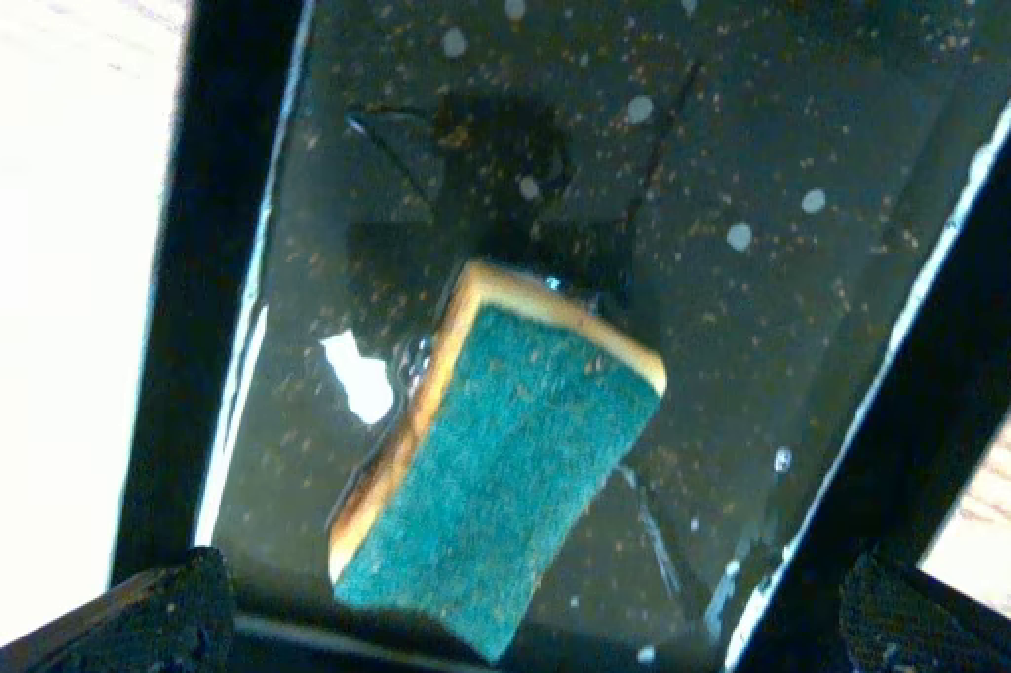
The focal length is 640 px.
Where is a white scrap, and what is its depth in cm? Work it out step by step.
Position in the image: (360, 375)
Edges: (342, 332), (382, 418)
Apparent span = √((382 - 342)² + (418 - 332)²) = 95 px
Physical span ≈ 2.6 cm
Depth = focal length · physical span / apparent span = 640 · 2.6 / 95 = 17.5 cm
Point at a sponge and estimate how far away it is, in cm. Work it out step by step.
Position in the image: (504, 464)
Edges: (417, 611), (577, 304)
Apparent span = √((577 - 417)² + (611 - 304)²) = 346 px
Physical span ≈ 9.0 cm
Depth = focal length · physical span / apparent span = 640 · 9.0 / 346 = 16.6 cm
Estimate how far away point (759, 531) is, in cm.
19.9
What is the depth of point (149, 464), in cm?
14.7
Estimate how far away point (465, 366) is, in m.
0.14
